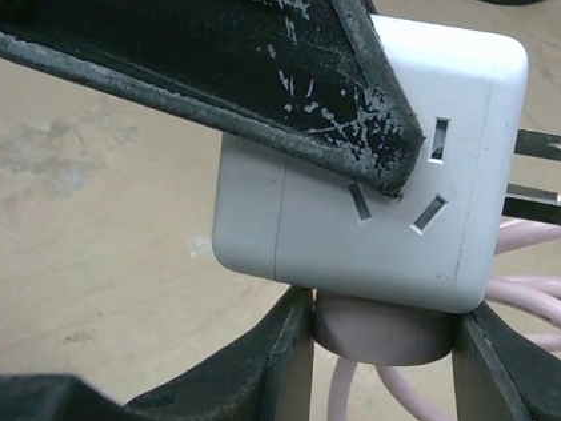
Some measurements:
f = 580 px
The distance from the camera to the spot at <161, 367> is 34.1 cm.
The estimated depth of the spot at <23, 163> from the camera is 44.0 cm.
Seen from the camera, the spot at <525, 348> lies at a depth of 9.5 cm.
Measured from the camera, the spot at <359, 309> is 12.4 cm away.
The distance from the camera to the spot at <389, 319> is 12.3 cm.
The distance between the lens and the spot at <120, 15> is 10.1 cm.
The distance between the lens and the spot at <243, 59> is 9.8 cm.
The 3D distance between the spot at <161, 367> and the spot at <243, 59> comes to 27.4 cm.
